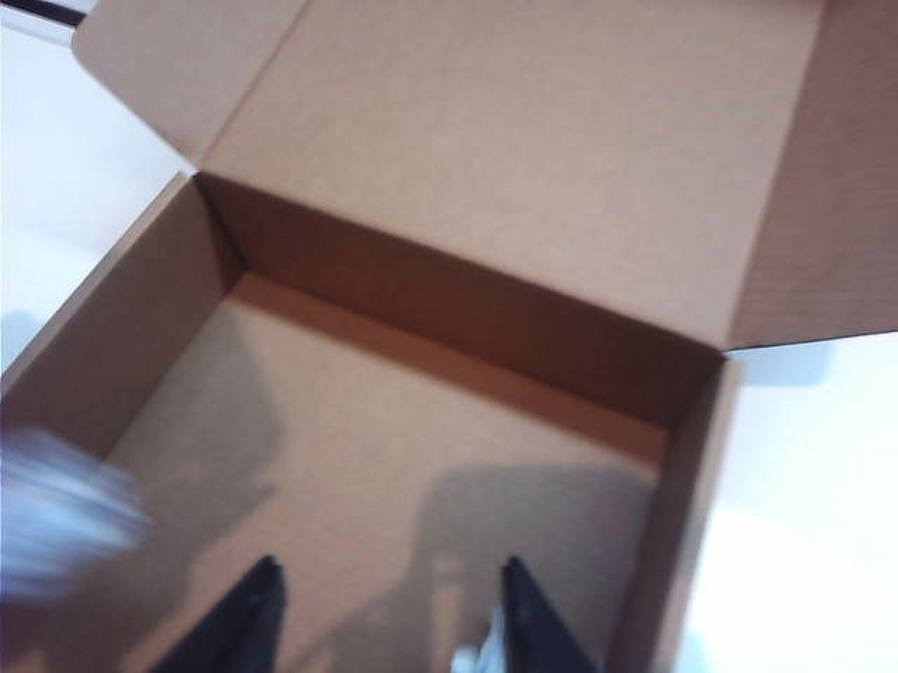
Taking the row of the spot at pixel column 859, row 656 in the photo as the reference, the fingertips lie above it.
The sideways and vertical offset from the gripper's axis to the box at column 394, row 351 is 2.0 centimetres to the left and 6.1 centimetres down.
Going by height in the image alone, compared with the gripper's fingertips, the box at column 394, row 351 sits higher.
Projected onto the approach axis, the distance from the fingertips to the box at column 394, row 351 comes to 15.7 centimetres.
